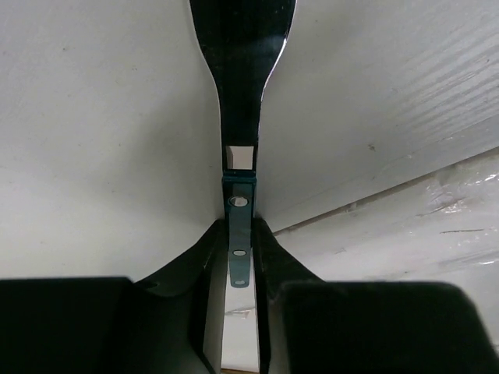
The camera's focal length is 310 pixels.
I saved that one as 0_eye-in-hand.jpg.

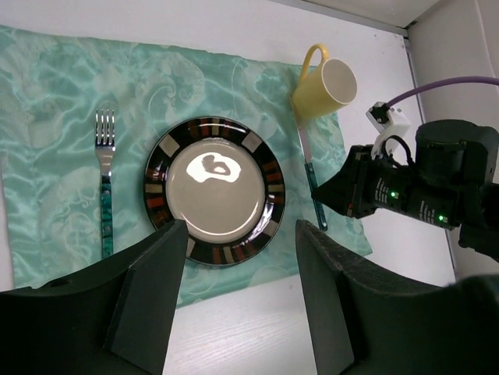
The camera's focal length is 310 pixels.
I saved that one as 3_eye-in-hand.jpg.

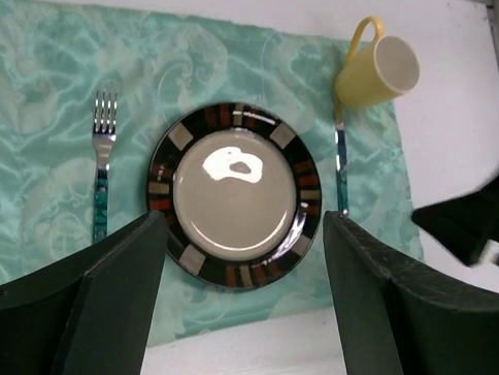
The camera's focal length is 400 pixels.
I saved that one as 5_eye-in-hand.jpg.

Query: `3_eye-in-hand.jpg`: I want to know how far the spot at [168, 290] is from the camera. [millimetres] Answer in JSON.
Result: {"result_mm": 117}
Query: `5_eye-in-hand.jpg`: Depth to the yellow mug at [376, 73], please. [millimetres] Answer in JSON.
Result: {"result_mm": 500}
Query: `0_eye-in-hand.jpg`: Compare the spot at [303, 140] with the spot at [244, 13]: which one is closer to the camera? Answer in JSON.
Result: {"result": "spot at [244, 13]"}
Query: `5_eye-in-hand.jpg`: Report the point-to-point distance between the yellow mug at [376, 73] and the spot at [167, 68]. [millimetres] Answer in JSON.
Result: {"result_mm": 260}
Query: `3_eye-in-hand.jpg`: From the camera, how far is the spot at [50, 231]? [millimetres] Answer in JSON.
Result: {"result_mm": 360}
